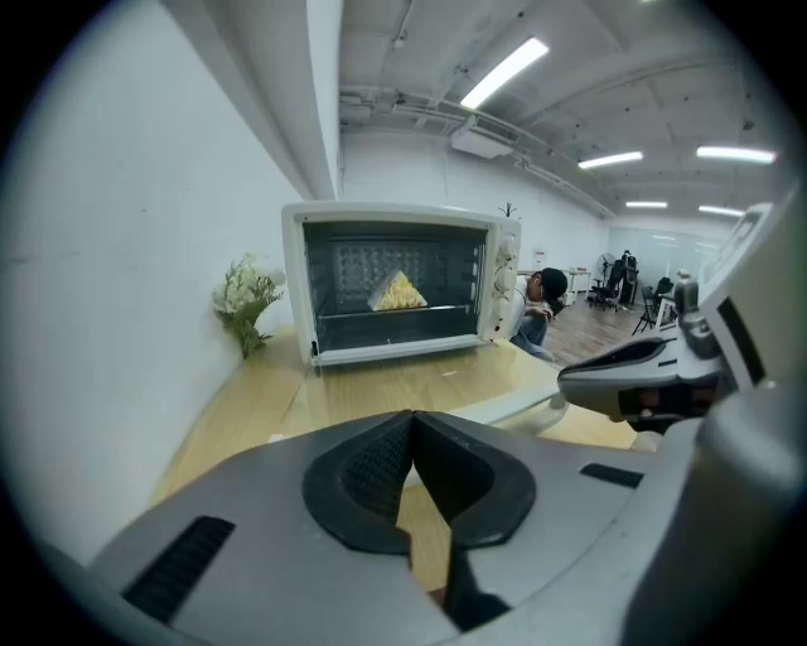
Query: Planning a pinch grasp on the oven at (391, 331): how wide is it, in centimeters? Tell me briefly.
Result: Measured across, the oven at (391, 331) comes to 25.3 centimeters.
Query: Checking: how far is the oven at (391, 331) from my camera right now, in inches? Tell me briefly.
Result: From where the picture was taken, the oven at (391, 331) is about 14.7 inches away.
